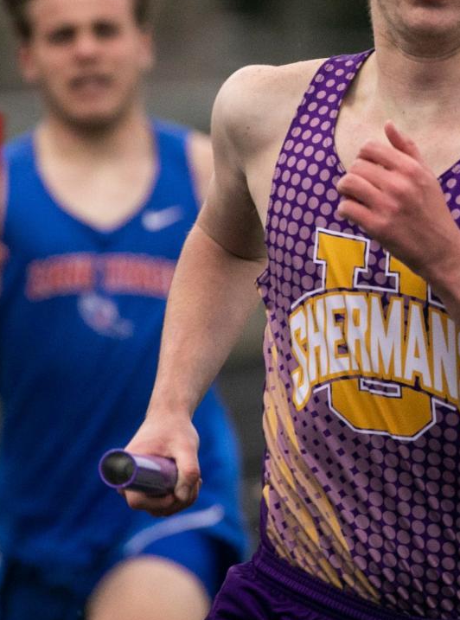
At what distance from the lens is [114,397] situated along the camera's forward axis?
970cm

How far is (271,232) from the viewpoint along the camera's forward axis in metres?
6.36

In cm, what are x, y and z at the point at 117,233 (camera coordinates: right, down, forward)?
(-28, -19, 1003)

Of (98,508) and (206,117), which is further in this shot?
(206,117)

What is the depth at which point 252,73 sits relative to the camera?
6790 mm

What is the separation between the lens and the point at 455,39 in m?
6.08

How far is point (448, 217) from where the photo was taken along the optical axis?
547 cm

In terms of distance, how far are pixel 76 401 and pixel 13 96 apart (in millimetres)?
20552

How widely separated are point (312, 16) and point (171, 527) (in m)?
61.3

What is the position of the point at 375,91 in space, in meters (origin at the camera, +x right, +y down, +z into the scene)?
(0.23, -0.35, 6.39)

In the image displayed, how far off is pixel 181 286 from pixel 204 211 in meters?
0.14

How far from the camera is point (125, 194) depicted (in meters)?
10.1

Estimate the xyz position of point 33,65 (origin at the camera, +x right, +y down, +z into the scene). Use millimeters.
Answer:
(-514, -640, 10463)

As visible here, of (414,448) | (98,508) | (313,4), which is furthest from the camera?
(313,4)

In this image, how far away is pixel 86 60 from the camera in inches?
399

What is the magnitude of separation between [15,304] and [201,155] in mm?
690

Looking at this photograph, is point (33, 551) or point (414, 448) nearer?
point (414, 448)

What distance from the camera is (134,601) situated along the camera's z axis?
30.2 ft

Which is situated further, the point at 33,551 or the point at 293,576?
the point at 33,551

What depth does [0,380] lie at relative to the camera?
33.3ft

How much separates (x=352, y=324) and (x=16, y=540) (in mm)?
3805

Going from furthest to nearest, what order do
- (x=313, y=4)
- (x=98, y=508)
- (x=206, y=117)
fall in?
(x=313, y=4) > (x=206, y=117) > (x=98, y=508)

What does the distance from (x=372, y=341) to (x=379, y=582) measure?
1.35 ft
